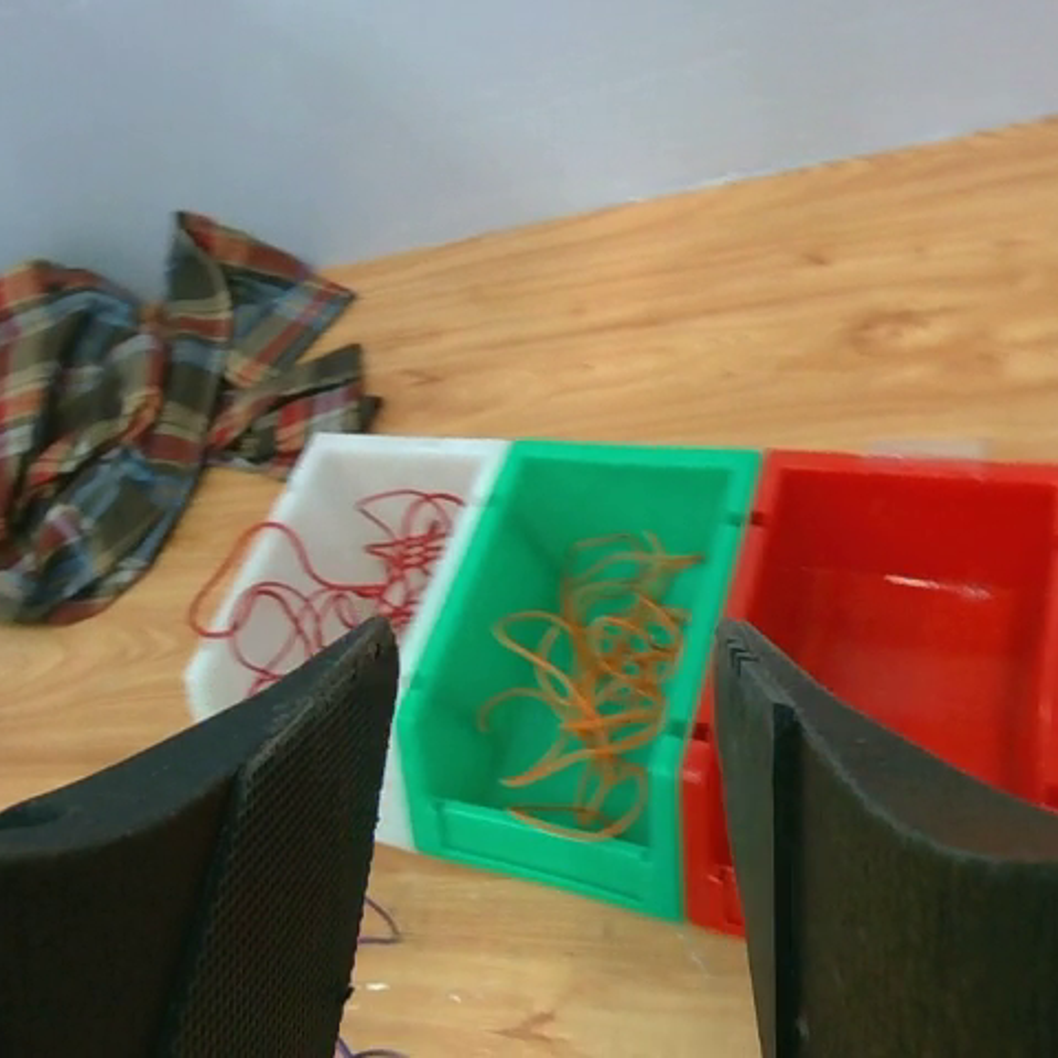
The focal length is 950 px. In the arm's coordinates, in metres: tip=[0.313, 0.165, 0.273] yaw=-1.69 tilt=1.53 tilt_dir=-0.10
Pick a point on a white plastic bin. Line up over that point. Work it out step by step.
White plastic bin: pixel (353, 468)
Going straight down, the gripper lands at: (828, 990)
Gap right in the picture ≈ -0.192 m
Gap up in the picture ≈ 0.243 m
Picture right, in the arm's axes = (cos(yaw), sin(yaw)) = (cos(-1.69), sin(-1.69)) = (-0.119, -0.993)
Picture up, in the arm's axes = (-sin(yaw), cos(yaw)) = (0.993, -0.119)
Move = gap right × picture right + gap up × picture up = -0.192 × (-0.119, -0.993) + 0.243 × (0.993, -0.119) = (0.264, 0.162) m
Target = tip + move = (0.313, 0.165) + (0.264, 0.162) = (0.577, 0.327) m
Length of the move = √(0.264² + 0.162²) = 0.310 m
Already lined up (within 0.02 m)? 0.310 ≥ 0.02, so no
